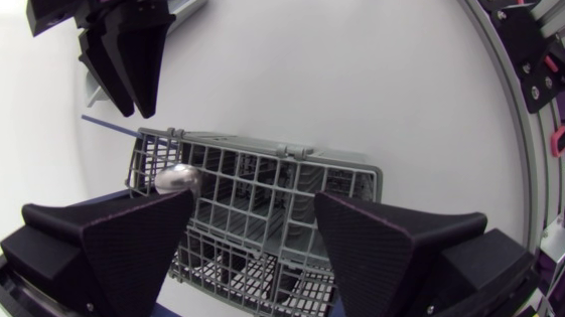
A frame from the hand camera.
Distance from camera: which is greater, the spot at (x=208, y=260) or the spot at (x=351, y=213)?

The spot at (x=208, y=260).

So how much further back is the spot at (x=176, y=71) than the spot at (x=308, y=42), then?

~2.7 in.

Tell me the distance from the viewpoint to the spot at (x=194, y=1).

~10.0 in.

Kindly provide the distance between the spot at (x=308, y=42) and the spot at (x=215, y=314).

~18.7 in.

In three-dimensional space, how far apart are the spot at (x=291, y=44) and the spot at (x=194, y=1)?

~6.4 in.

Need the closer of the spot at (x=215, y=314) and the spot at (x=291, y=44) to the camera.

The spot at (x=291, y=44).

Checking: how far is the spot at (x=176, y=71) from the spot at (x=208, y=260)?

~11.3 in.

